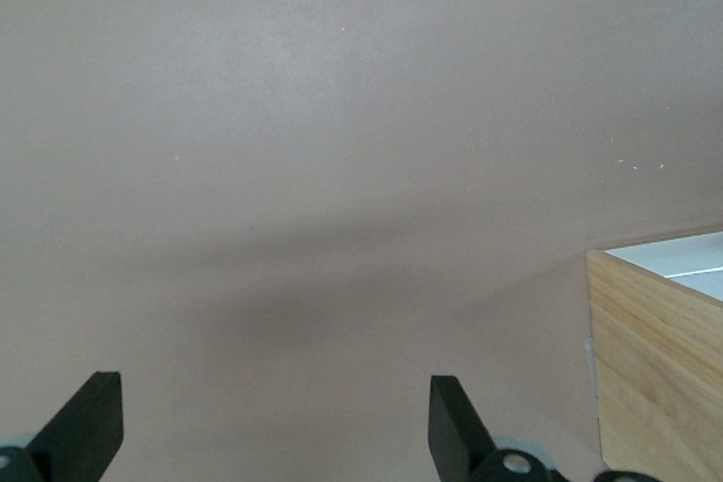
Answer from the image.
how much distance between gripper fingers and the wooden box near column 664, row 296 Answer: around 0.449 m
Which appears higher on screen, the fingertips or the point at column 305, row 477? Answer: the fingertips
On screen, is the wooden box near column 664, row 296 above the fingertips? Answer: yes
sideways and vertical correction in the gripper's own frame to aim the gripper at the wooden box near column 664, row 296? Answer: right 0.329 m / down 0.063 m
